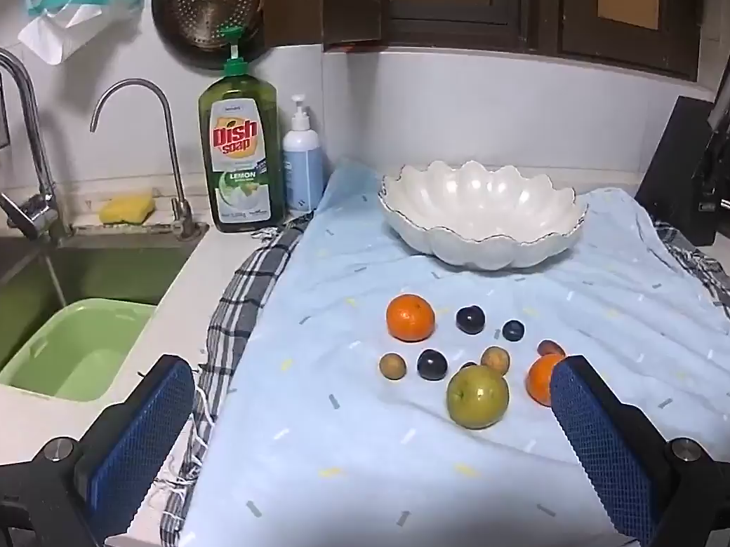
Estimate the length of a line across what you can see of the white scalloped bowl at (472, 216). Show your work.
Actual span ≈ 26.8 cm
Edge pixels: (381, 202), (580, 229)
Span in the image = √((580 − 381)² + (229 − 202)²) = 201 px
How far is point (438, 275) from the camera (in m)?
0.501
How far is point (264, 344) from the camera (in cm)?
38.7
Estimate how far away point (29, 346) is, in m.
0.525
